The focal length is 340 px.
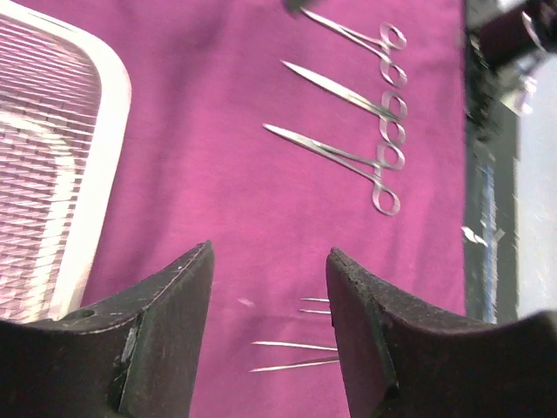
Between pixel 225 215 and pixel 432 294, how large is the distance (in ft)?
0.688

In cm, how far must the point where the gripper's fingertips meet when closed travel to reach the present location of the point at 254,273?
8.7

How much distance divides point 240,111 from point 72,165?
11.5cm

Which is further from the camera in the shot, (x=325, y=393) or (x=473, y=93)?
(x=473, y=93)

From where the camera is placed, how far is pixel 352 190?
11.23 inches

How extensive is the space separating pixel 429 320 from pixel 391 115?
285 mm

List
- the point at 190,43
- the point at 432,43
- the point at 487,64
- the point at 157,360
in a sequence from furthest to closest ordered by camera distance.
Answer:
1. the point at 487,64
2. the point at 432,43
3. the point at 190,43
4. the point at 157,360

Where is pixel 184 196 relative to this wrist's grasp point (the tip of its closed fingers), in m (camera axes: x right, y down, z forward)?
(-0.054, -0.028, 0.068)

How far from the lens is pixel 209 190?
0.226 meters

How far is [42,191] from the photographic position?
18.0 cm

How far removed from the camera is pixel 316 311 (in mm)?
250

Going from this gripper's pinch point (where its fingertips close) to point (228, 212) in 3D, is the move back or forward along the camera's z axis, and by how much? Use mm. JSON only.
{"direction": "forward", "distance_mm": 81}

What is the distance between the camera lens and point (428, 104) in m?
0.349

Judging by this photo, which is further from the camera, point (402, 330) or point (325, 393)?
point (325, 393)

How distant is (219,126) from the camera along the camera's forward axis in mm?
236

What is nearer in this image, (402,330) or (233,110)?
(402,330)

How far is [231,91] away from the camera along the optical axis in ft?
0.801

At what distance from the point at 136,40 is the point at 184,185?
0.097 m

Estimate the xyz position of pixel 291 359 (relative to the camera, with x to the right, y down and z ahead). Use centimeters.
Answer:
(1.3, 10.2, 23.5)

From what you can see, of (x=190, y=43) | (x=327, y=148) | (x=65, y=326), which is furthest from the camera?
(x=327, y=148)

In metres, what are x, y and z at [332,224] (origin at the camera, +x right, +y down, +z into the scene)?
(0.047, 0.010, 0.270)

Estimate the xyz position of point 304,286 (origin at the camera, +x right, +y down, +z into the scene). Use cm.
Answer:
(2.3, 5.5, 24.9)

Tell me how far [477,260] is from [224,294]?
281 mm

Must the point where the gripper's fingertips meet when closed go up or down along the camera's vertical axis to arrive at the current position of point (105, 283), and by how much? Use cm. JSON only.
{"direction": "down", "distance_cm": 2.1}

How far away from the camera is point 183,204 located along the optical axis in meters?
0.216

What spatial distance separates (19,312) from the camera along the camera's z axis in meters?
0.168

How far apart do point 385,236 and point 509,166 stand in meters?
0.237
